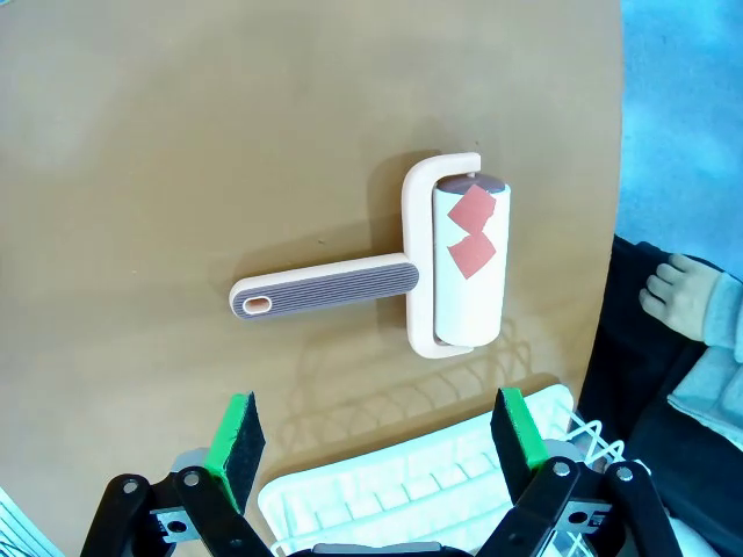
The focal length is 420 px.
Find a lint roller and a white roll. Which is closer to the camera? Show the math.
Lint roller: pixel (447, 272), depth ≈ 24.2 cm
White roll: pixel (470, 203), depth ≈ 21.9 cm
Comparison: 21.9 < 24.2
Answer: white roll
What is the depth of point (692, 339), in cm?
43.0
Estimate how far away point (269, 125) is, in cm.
21.3
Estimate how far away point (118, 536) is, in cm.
7.2
